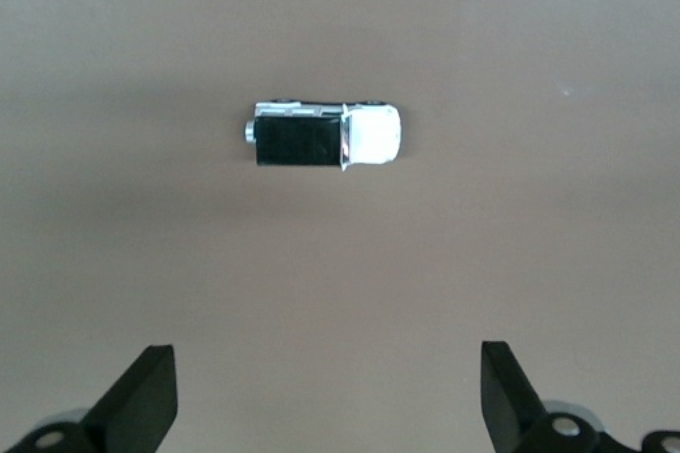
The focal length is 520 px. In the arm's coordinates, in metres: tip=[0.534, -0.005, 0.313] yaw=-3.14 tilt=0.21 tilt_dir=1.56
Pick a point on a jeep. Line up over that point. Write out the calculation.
Jeep: at (328, 137)
Where the gripper would land: (352, 133)
Error right in the image ~ -0.019 m
Error up in the image ~ 0.000 m
Image right, in the arm's axes = (cos(yaw), sin(yaw)) = (cos(-3.14), sin(-3.14)) = (-1.000, -0.002)
Image up, in the arm's axes = (-sin(yaw), cos(yaw)) = (0.002, -1.000)
Move = error right * image right + error up * image up = -0.019 * (-1.000, -0.002) + 0.000 * (0.002, -1.000) = (0.019, 0.000) m
New position = tip + move = (0.534, -0.005) + (0.019, 0.000) = (0.553, -0.005) m
Length of the move = sqrt(0.019**2 + 0.000**2) = 0.019 m
Already lined up (within 0.02 m)? 0.019 < 0.02, so yes
